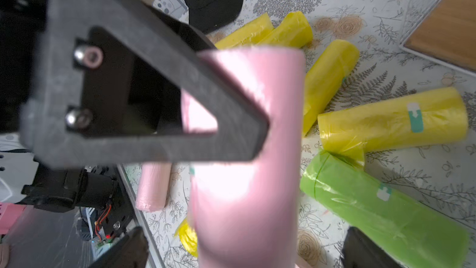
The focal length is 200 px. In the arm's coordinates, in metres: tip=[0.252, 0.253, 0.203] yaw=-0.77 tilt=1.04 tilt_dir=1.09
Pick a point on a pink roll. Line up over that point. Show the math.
Pink roll: at (246, 192)
Where the gripper would land: (246, 237)
Error right in the picture ≈ 0.014 m
Error up in the picture ≈ 0.013 m
Picture right, in the arm's axes = (cos(yaw), sin(yaw)) = (cos(-0.77), sin(-0.77)) = (0.718, -0.696)
Picture up, in the arm's axes = (-sin(yaw), cos(yaw)) = (0.696, 0.718)
Move = error right * picture right + error up * picture up = 0.014 * (0.718, -0.696) + 0.013 * (0.696, 0.718) = (0.019, 0.000) m
Goal = tip + move = (0.252, 0.253) + (0.019, 0.000) = (0.271, 0.253) m
Distance to move = sqrt(0.019^2 + 0.000^2) = 0.019 m
Lined up before moving (within 0.02 m)? 0.019 < 0.02, so yes
